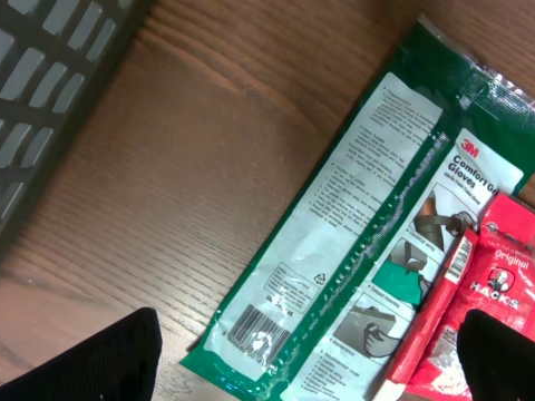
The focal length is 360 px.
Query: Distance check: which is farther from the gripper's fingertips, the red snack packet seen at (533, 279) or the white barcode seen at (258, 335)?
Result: The red snack packet.
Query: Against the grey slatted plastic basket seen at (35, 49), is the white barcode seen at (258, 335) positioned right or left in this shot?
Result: Right.
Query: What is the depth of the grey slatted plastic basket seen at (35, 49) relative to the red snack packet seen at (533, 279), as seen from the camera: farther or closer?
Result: Closer.
